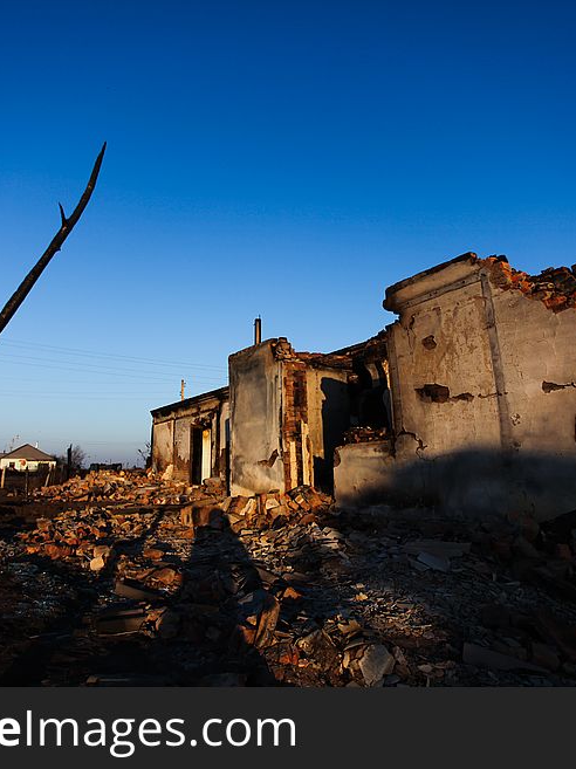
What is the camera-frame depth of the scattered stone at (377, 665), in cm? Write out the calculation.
Edge pixels: (376, 643), (376, 685)
Real span parallel to the image plane ≈ 26.5 cm
Span in pixels = 685 − 643 = 42 px
Focal length ≈ 490 px
Depth = focal length × real span ÷ span in pixels = 490 × 26.5 ÷ 42 = 309.2 cm
